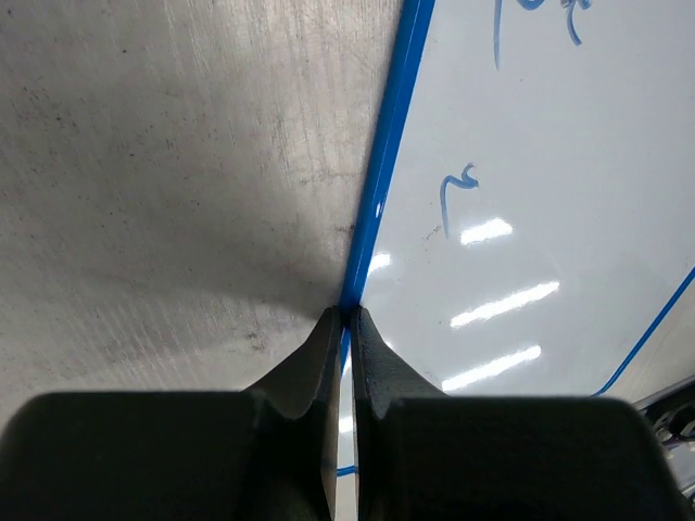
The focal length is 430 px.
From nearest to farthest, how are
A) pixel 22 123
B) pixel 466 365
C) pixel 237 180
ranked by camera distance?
pixel 22 123 → pixel 237 180 → pixel 466 365

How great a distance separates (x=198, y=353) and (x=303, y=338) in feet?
0.118

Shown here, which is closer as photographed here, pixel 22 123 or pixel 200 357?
pixel 22 123

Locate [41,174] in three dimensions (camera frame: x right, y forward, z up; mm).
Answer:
(-69, 94, 21)

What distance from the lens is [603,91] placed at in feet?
0.408

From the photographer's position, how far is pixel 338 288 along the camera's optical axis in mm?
146

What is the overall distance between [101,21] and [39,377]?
99mm

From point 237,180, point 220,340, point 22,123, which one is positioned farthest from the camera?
point 220,340

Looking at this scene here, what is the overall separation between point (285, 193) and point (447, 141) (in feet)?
0.156

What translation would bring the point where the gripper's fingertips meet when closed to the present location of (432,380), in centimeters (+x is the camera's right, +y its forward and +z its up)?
(3.8, 3.8, -3.3)

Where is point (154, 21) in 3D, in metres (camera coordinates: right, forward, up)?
(-0.039, 0.085, 0.050)

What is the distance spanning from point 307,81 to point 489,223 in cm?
7.4

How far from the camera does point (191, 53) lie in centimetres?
9.1

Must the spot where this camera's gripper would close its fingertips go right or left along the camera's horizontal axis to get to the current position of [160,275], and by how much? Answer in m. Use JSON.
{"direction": "left", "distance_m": 0.052}

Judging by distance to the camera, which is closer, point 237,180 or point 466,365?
point 237,180

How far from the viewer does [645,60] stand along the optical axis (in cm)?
12.3

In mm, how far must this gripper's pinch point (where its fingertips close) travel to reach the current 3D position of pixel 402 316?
22

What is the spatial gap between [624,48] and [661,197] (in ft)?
0.239

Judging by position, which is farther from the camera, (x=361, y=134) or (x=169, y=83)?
(x=361, y=134)

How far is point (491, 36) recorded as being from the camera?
0.105 meters

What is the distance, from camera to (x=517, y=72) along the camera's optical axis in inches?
4.40

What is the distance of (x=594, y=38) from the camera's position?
11.3 centimetres

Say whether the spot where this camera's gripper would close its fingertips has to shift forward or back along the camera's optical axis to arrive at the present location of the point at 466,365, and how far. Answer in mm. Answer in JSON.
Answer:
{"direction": "forward", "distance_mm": 40}

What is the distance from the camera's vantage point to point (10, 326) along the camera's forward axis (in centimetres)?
11.1

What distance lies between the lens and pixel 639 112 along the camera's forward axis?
5.27 inches

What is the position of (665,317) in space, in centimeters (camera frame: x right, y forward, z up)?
(17.5, 23.4, -2.8)

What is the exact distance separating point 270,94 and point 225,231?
0.039 metres
